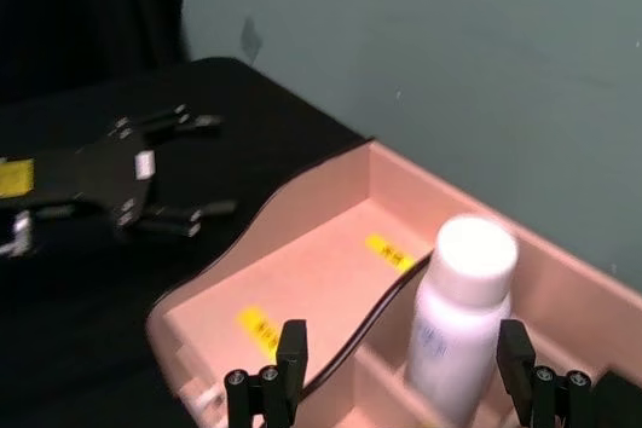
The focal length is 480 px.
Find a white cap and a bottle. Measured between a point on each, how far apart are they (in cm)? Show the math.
White cap: pixel (474, 258), depth ≈ 19.3 cm
Bottle: pixel (463, 291), depth ≈ 19.5 cm
Offset across the image ≈ 1.5 cm
Depth offset = 19.5 - 19.3 = 0.2 cm
Total distance = √(offset across the image² + depth offset²) = √(1.5² + 0.2²) = 1.5 cm
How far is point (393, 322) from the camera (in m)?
0.268
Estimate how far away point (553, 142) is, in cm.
43.4
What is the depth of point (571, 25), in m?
0.379
